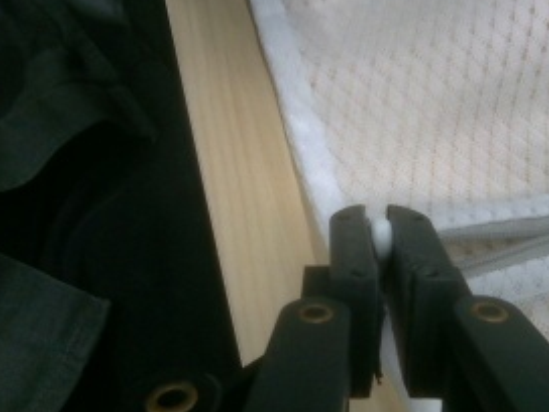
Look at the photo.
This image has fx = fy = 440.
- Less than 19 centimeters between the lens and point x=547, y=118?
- yes
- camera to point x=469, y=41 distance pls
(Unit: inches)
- ~5.7 inches
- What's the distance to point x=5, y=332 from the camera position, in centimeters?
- ~18.0 centimeters
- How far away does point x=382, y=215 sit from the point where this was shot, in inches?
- ~5.3 inches
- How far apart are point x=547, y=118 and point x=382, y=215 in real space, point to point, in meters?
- ~0.064 meters
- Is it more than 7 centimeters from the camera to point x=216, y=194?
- yes
